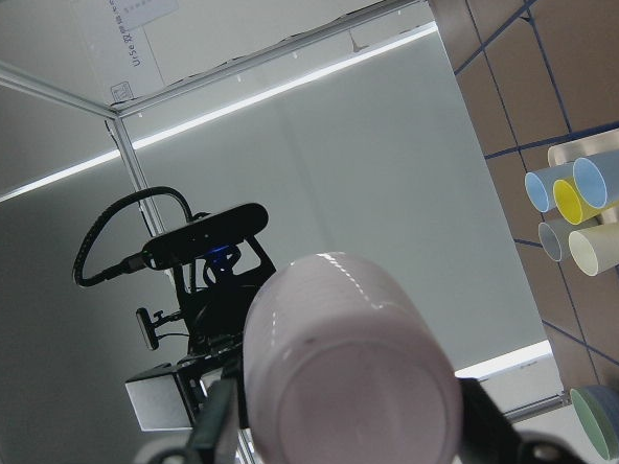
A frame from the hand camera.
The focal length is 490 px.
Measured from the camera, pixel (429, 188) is 7.8 ft away.
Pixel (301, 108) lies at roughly 7.8 ft from the camera.
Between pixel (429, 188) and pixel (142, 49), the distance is 5.2 ft.
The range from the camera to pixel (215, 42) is 7.9 ft.
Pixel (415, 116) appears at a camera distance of 7.7 ft.
